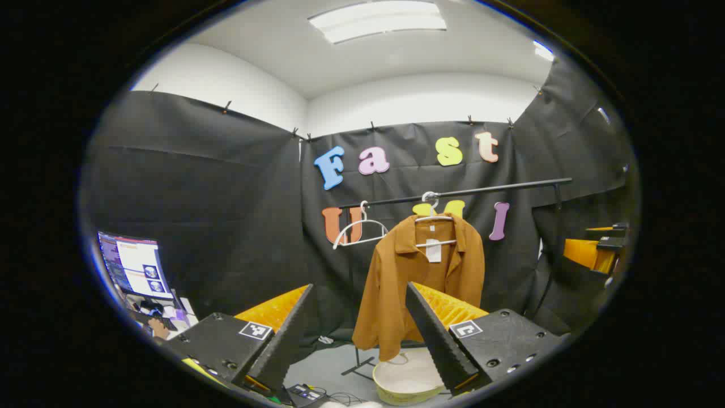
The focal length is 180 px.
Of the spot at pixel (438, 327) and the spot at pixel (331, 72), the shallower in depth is the spot at pixel (438, 327).
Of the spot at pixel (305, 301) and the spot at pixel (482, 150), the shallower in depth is the spot at pixel (305, 301).
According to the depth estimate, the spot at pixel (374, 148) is 117.9 cm from the camera.
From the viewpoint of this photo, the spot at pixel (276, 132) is 104.9 cm away.
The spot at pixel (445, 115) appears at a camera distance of 114.4 cm.
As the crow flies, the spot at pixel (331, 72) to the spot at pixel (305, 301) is 213.8 cm.
